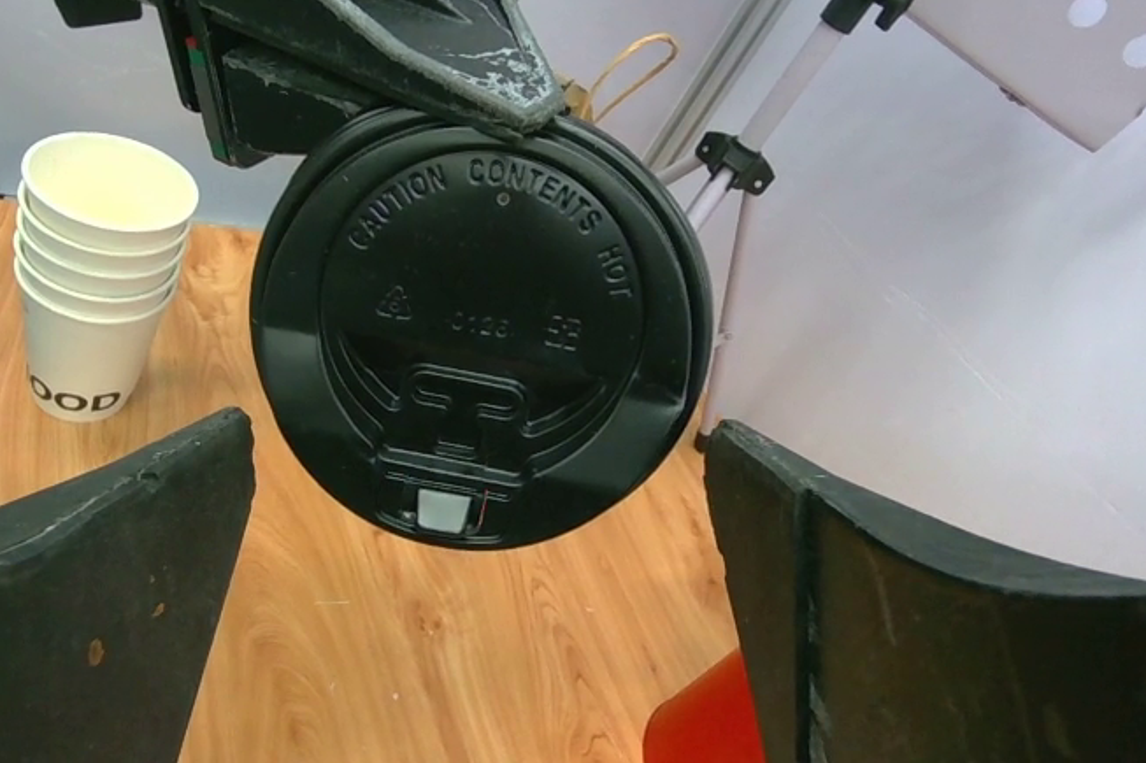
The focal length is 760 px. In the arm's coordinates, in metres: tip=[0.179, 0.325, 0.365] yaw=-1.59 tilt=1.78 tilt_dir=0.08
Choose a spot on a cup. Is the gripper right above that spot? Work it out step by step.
Cup: pixel (114, 195)
Where the gripper would land: (478, 430)
Error right in the picture ≈ -0.167 m
Error up in the picture ≈ 0.295 m
Picture right, in the arm's axes = (cos(yaw), sin(yaw)) = (cos(-1.59), sin(-1.59)) = (-0.019, -1.000)
Picture up, in the arm's axes = (-sin(yaw), cos(yaw)) = (1.000, -0.019)
Move = error right · picture right + error up · picture up = -0.167 · (-0.019, -1.000) + 0.295 · (1.000, -0.019) = (0.298, 0.161) m
Target = tip + move = (0.179, 0.325) + (0.298, 0.161) = (0.477, 0.486) m
Distance to move = √(0.298² + 0.161²) = 0.339 m
Lined up (within 0.02 m)? 0.339 ≥ 0.02, so no
